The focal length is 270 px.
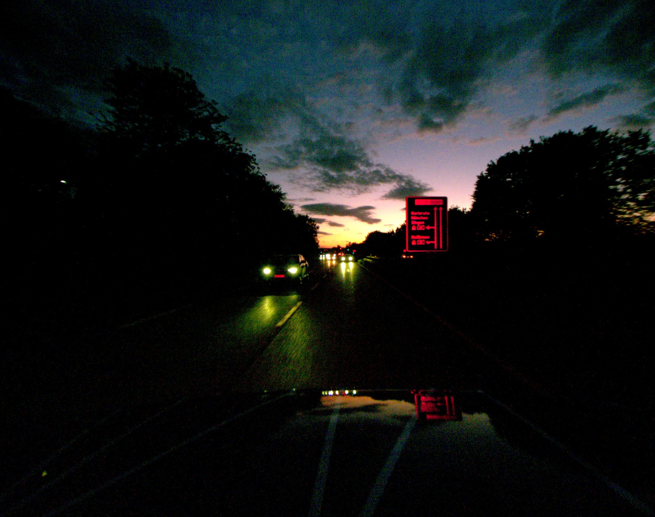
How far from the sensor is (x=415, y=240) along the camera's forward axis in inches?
611

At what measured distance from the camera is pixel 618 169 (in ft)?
56.0

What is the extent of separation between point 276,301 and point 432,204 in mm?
10928

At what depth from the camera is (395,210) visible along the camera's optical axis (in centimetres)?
1569

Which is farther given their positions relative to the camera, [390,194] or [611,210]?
[611,210]

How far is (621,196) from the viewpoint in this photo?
17743 millimetres

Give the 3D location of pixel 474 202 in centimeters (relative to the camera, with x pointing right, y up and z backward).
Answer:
(1888, 724, -3332)

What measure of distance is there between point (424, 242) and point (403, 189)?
11.0ft

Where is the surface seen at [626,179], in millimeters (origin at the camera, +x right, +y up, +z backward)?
(19346, 5133, -16207)

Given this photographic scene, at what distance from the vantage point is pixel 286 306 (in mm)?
8867

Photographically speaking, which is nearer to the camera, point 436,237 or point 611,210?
point 436,237

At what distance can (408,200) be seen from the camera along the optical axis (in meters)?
15.5

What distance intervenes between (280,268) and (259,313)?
589 centimetres

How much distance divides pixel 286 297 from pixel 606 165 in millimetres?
26988

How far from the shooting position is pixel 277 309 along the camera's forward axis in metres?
8.45

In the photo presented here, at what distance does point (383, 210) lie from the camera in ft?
52.0

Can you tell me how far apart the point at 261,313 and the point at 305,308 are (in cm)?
130

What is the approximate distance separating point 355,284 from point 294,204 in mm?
40646

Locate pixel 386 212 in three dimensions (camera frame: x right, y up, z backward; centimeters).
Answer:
(355, 275, -1590)

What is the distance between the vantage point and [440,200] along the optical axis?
1543 centimetres
